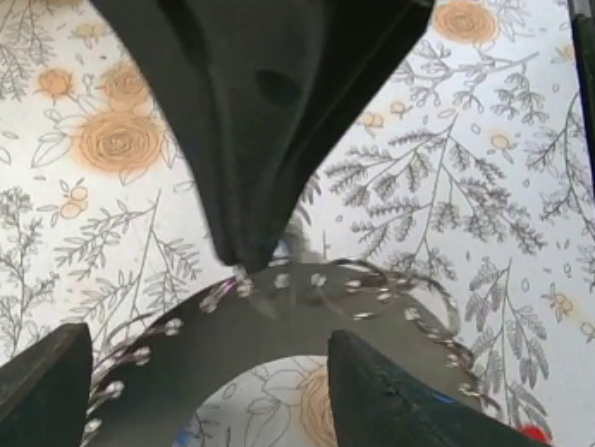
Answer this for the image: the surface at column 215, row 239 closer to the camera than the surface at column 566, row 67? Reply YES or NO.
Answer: YES
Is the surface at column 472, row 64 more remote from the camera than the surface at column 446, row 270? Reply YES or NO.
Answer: YES
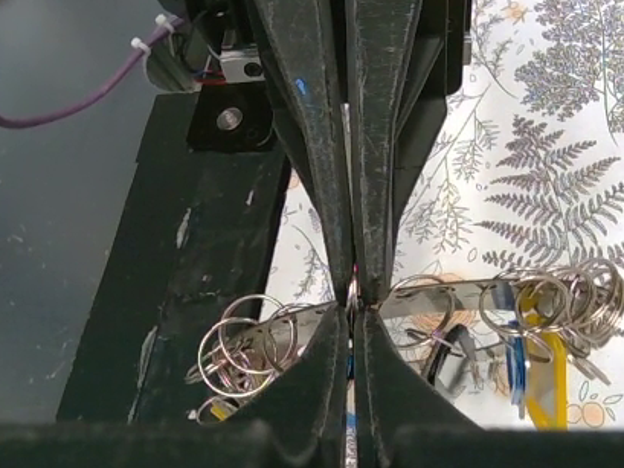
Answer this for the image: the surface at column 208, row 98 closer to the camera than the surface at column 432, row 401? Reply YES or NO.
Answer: NO
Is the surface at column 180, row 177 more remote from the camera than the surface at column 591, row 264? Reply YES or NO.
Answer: YES
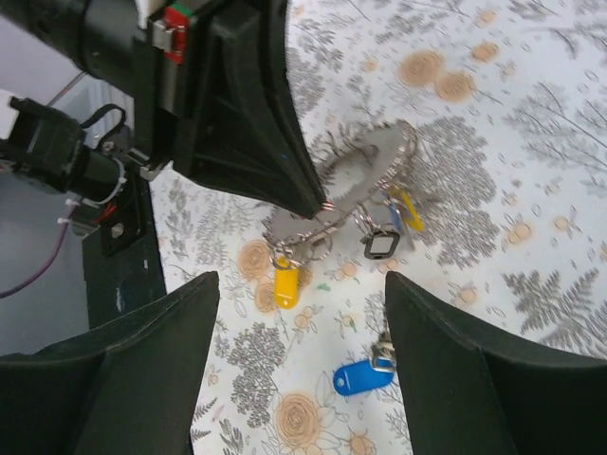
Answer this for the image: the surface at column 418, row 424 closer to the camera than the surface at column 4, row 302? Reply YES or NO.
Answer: YES
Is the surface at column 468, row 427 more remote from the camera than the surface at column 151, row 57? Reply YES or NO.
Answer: NO
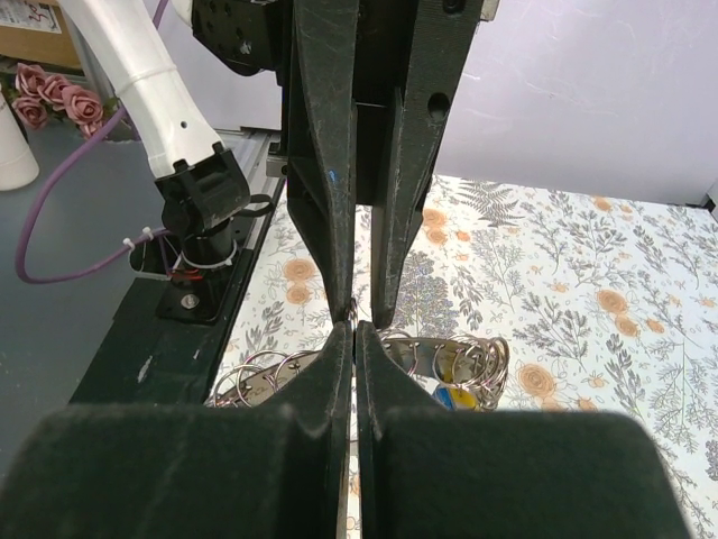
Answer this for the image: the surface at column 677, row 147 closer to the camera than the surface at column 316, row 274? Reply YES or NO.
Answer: NO
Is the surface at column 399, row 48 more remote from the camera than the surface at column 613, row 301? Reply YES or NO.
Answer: NO
